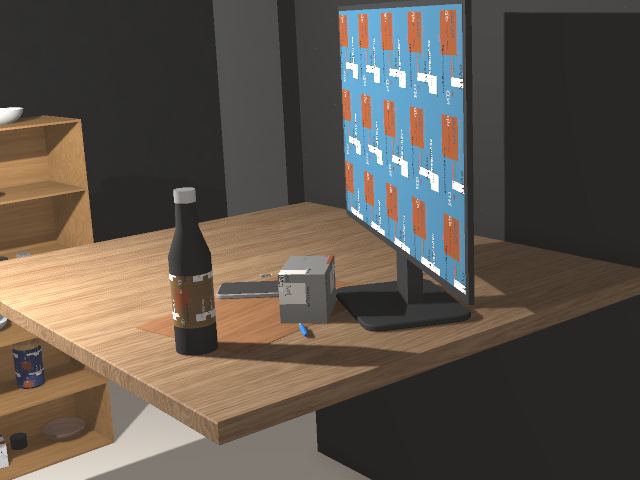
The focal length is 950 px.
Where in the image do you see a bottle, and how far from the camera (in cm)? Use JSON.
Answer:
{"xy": [191, 280], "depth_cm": 131.0}

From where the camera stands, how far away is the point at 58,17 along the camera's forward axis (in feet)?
13.142

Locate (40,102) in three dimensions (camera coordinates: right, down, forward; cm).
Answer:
(-117.5, -57.8, 400.7)

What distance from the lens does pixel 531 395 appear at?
192.0 cm

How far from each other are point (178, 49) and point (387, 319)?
324.5 cm

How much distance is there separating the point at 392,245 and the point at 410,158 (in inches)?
7.26

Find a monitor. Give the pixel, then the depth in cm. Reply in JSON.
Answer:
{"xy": [410, 155], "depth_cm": 137.1}

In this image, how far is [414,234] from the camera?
138.8 centimetres

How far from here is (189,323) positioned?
1.324 meters

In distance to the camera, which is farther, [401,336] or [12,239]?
[12,239]

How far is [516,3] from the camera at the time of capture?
5.820 ft

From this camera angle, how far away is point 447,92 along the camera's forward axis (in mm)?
1200

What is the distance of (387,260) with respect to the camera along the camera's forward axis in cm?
179.8

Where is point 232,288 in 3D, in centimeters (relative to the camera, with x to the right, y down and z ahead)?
(-15.0, 8.3, 162.8)

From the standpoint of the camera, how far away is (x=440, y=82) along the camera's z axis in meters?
1.221

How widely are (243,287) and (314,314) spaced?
0.736 feet

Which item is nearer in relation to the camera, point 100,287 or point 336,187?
point 100,287

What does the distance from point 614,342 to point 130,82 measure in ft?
9.927

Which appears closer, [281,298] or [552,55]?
[281,298]
